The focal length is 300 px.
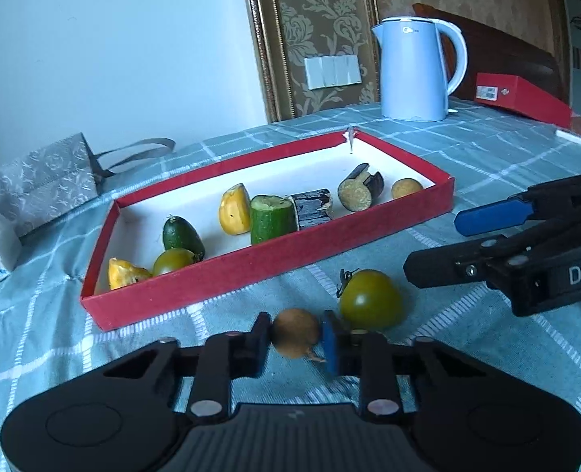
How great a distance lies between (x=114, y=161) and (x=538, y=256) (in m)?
0.657

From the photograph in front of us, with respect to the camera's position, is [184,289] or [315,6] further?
[315,6]

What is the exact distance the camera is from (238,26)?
2.054ft

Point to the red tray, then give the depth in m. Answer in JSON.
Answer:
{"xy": [258, 269], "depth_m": 0.202}

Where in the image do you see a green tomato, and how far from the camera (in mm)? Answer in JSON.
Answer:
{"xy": [371, 299], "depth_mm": 148}

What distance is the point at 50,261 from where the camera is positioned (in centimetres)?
28.7

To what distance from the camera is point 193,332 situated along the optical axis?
0.583 ft

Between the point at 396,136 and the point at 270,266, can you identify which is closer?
the point at 270,266

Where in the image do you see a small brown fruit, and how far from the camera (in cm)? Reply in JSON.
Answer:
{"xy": [294, 331], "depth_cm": 13.3}

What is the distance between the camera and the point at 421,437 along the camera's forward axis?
0.152ft

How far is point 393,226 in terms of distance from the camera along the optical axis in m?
0.228

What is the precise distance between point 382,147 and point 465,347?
25.7 centimetres

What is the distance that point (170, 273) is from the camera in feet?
0.587

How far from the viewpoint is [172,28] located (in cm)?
57.4

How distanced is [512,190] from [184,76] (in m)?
0.727

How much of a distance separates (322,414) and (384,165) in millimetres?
321

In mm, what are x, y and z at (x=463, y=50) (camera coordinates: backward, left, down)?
(-475, -366, -403)

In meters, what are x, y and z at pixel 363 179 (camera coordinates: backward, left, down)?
(-0.255, -0.064, -0.049)

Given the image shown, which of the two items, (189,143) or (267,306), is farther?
(189,143)

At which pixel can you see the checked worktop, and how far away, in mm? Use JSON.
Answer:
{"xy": [480, 168], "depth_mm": 330}

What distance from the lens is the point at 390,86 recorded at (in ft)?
1.830
